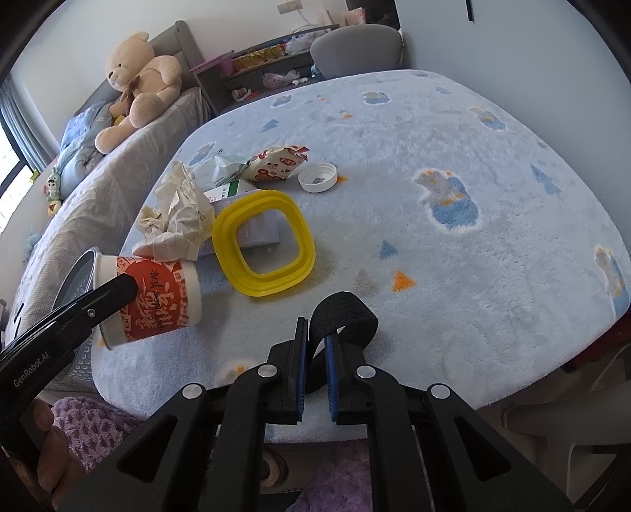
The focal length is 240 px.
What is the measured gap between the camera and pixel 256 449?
0.154 ft

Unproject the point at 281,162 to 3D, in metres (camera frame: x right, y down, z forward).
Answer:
(-0.034, -0.101, 0.224)

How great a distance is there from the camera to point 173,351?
0.575 ft

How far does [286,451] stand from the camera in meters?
0.441

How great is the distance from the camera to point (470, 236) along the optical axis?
0.163 m

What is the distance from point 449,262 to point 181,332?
22.6 cm

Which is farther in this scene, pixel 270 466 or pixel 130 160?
pixel 130 160

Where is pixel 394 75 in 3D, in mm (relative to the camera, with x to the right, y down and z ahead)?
(192, -461, 436)

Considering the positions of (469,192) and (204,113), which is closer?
(469,192)

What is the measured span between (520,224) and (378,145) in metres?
0.183

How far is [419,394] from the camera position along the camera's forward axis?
7.0cm

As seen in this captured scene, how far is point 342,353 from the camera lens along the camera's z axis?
0.303 feet

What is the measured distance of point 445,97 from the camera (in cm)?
31.6

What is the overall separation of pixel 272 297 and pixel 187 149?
0.479 meters

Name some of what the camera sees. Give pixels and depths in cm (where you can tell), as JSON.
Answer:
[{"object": "yellow square ring", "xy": [264, 242]}, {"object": "red-and-white paper cup", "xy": [157, 299], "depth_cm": 13.4}, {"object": "white cap", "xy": [317, 178], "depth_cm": 24.8}]

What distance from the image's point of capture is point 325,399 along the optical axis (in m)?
0.130

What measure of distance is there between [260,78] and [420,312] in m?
1.658

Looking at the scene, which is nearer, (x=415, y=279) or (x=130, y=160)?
(x=415, y=279)
